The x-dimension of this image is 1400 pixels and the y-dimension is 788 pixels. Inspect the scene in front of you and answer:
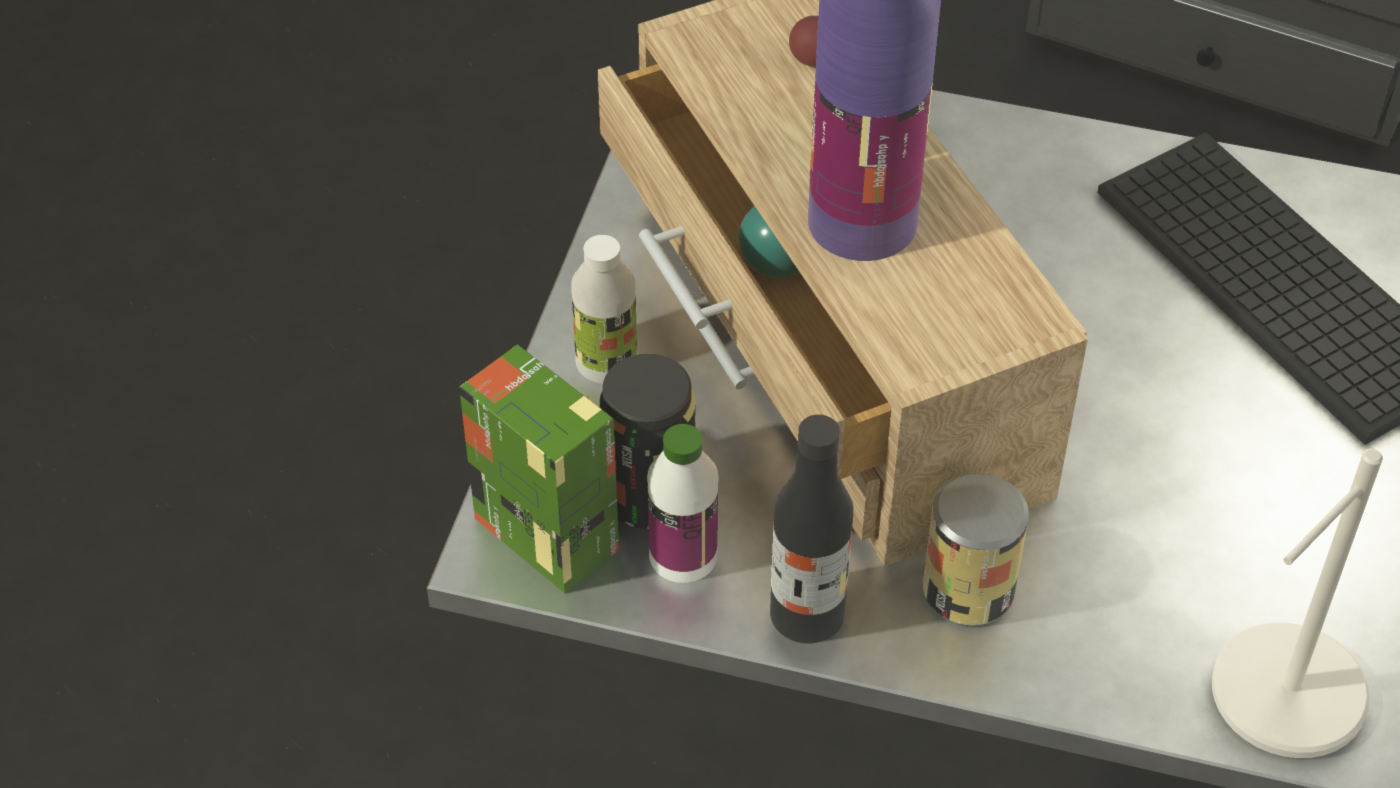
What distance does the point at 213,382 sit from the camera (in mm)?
3276

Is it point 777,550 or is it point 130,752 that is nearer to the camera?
point 777,550

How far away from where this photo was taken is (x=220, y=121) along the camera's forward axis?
3613mm

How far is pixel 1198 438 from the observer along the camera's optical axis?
200.3cm

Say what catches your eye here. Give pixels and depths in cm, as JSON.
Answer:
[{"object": "can", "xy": [974, 548], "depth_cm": 179.7}]

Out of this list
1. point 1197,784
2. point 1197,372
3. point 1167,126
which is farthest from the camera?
point 1167,126

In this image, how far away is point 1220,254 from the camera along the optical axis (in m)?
2.118

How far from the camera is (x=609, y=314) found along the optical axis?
1.974 m

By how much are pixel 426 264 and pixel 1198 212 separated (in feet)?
5.017

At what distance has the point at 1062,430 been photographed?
1887 mm

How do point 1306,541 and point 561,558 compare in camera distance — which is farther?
point 561,558

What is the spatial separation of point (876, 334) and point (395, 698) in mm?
1317

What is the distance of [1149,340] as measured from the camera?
6.806 ft

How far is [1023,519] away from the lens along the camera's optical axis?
181.1 cm

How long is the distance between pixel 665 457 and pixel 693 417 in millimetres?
60

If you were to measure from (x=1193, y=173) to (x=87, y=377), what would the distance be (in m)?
1.719

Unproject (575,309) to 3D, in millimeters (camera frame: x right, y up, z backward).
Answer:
(-105, 71, -1989)

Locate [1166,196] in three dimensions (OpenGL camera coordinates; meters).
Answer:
(0.429, 0.181, -2.165)
